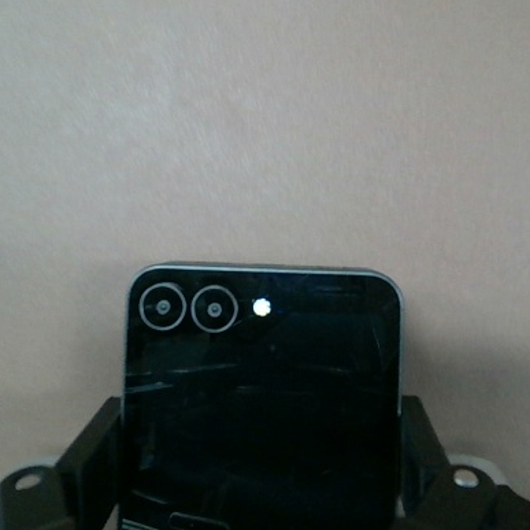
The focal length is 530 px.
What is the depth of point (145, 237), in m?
0.164
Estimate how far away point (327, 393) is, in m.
0.138
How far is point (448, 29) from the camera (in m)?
0.168
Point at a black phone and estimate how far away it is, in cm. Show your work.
Location: (262, 399)
Edges: (124, 400), (399, 405)
Span in the image = √((399 − 124)² + (405 − 400)²) = 275 px
True span ≈ 7.2 cm
Distance from the camera = focal length × true span ÷ span in the image = 530 × 7.2 ÷ 275 = 13.9 cm
